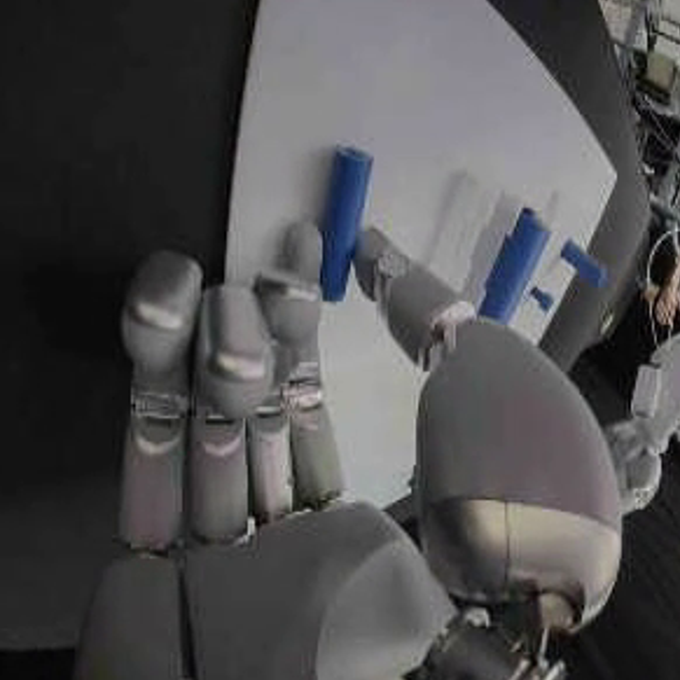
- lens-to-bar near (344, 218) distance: 11.3 centimeters
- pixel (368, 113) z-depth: 10.4 centimeters
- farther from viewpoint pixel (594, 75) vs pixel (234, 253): pixel (594, 75)
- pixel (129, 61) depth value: 6.5 centimeters
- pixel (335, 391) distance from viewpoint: 18.2 centimeters
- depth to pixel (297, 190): 10.9 centimeters
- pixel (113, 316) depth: 10.3 centimeters
